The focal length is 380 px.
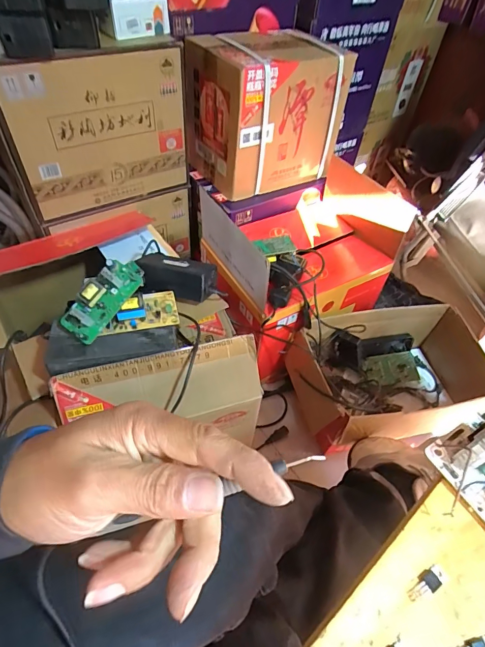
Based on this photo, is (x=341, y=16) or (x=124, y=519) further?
(x=341, y=16)

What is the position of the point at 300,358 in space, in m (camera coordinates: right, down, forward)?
(0.124, 0.074, 0.800)

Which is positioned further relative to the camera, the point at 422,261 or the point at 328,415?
the point at 422,261

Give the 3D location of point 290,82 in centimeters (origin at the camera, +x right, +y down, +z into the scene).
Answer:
(10.0, -50.5, 78.8)

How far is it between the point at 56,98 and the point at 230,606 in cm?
83.5

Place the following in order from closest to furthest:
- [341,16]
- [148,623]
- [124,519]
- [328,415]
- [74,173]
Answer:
[124,519]
[148,623]
[328,415]
[74,173]
[341,16]

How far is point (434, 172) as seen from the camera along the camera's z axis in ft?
4.036

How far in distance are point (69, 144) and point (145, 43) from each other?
0.244 metres

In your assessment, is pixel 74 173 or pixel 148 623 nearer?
pixel 148 623

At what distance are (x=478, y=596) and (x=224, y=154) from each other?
89.4 centimetres

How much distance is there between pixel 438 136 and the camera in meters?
1.182

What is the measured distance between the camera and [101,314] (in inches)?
22.66

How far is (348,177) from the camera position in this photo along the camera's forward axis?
954 millimetres

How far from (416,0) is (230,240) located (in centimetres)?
103.6

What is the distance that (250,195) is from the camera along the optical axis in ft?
3.131

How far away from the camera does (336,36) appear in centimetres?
96.9

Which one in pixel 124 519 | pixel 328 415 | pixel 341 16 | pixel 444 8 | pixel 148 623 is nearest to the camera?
pixel 124 519

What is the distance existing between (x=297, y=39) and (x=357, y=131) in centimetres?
46.5

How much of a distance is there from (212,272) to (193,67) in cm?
47.0

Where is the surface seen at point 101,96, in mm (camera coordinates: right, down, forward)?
(-275, -442, 734)

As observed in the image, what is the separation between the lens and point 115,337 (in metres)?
0.582

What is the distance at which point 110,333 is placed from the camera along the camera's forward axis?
58.0 cm

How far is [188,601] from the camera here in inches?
6.86
